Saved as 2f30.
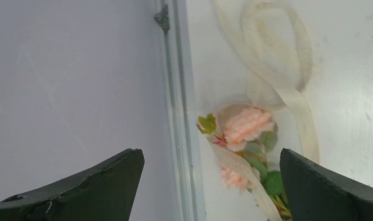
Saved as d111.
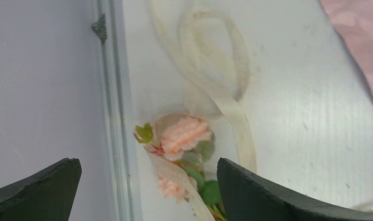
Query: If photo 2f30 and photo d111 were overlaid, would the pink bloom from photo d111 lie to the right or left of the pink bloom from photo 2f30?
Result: left
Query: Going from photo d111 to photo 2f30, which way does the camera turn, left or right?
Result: left
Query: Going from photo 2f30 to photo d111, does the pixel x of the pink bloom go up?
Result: no
